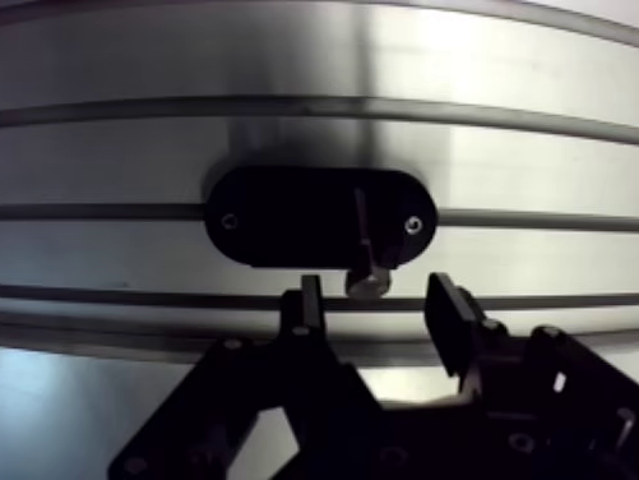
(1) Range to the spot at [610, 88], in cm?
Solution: 20 centimetres
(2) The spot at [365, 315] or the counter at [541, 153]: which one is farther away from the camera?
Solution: the spot at [365, 315]
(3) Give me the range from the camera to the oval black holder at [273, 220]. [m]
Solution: 0.21 metres
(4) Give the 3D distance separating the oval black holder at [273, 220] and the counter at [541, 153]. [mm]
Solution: 130 millimetres
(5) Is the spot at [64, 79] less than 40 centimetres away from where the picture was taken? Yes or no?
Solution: yes
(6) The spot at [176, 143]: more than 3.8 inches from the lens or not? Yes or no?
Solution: yes
